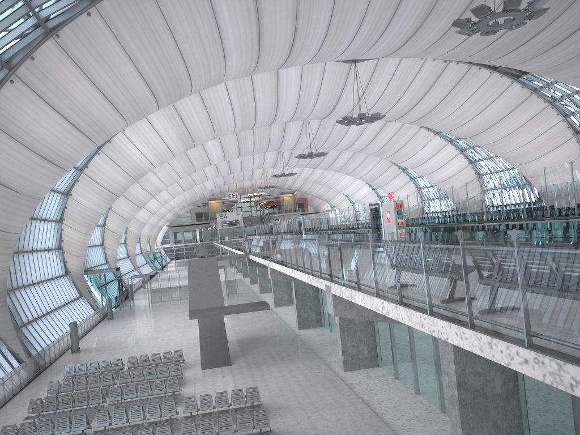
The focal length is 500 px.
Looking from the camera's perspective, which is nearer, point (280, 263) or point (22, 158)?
point (280, 263)

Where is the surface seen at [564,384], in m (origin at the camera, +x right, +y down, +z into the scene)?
(2.22, 1.35, 4.06)

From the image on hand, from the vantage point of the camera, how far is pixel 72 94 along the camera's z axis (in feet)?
76.5

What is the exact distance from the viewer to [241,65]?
28.6 meters

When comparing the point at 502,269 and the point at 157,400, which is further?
the point at 157,400

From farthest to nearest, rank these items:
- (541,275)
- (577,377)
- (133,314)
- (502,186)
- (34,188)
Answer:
(133,314) > (34,188) > (502,186) > (541,275) > (577,377)

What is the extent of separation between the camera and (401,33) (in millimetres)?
29468

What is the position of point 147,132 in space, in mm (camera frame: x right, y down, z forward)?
(-11512, -6889, 40591)

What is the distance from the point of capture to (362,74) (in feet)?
140

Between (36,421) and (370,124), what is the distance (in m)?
51.4

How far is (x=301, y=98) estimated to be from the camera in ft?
145

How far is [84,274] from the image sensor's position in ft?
156

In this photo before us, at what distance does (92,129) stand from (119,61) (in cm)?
444

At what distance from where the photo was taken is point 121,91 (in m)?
24.9

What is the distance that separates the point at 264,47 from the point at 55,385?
63.7 feet

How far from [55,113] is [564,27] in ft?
93.5

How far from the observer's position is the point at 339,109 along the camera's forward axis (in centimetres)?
4781

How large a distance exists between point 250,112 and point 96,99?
2110 centimetres

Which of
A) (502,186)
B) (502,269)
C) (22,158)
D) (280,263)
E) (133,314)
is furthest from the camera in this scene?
(133,314)

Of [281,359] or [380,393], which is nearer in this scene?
[380,393]

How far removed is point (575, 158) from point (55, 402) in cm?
4939

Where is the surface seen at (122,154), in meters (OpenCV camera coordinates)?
(-13.70, -5.11, 40.97)

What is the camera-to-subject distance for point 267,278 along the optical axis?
168 feet
